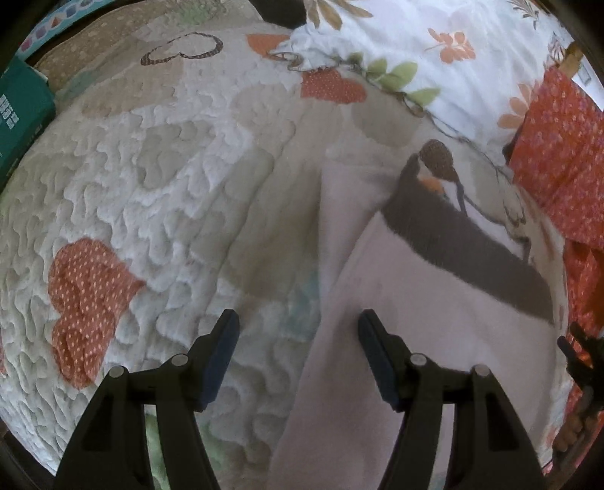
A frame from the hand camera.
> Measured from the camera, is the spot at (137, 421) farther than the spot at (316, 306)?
No
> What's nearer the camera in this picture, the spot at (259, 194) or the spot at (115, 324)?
The spot at (115, 324)
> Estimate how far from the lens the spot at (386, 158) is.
About 20.1 cm
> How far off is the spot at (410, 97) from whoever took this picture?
About 23.7 cm
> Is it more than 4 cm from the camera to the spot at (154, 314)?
Yes
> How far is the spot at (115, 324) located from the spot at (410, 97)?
About 38.1 cm
